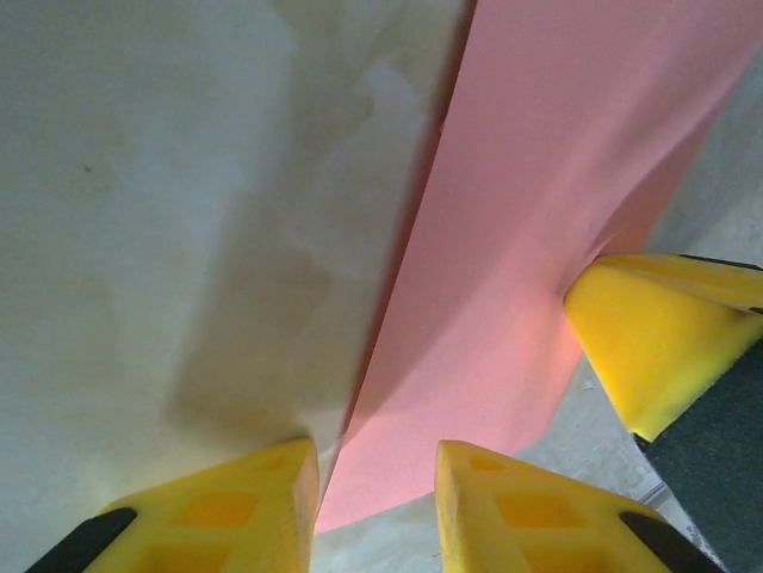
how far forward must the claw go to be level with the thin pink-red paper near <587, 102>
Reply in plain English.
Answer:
In the gripper's forward direction, the gap from the tips to the thin pink-red paper near <587, 102> measures 2.9 cm.
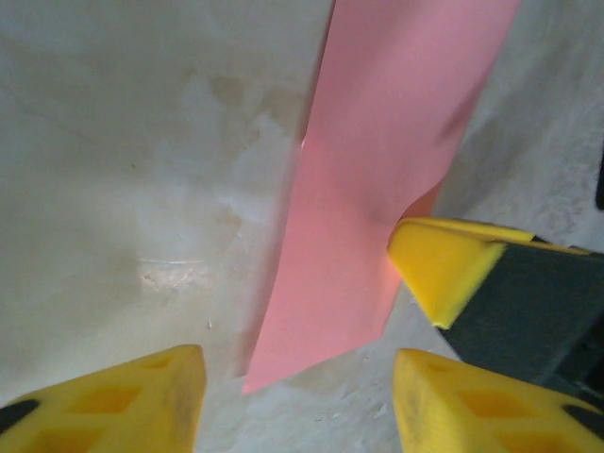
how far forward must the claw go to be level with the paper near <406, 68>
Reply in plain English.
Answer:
In the gripper's forward direction, the gap from the tips to the paper near <406, 68> measures 7.7 cm.
